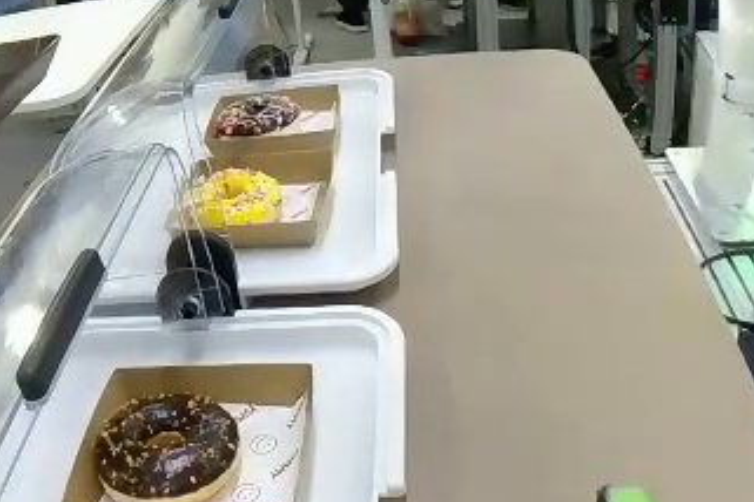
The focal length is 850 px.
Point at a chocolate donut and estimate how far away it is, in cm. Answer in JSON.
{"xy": [170, 449], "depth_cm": 52.0}
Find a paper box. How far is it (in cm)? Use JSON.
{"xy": [268, 397], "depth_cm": 57.2}
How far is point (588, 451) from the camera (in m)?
0.51
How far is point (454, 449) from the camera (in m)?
0.53
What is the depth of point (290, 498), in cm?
49.0
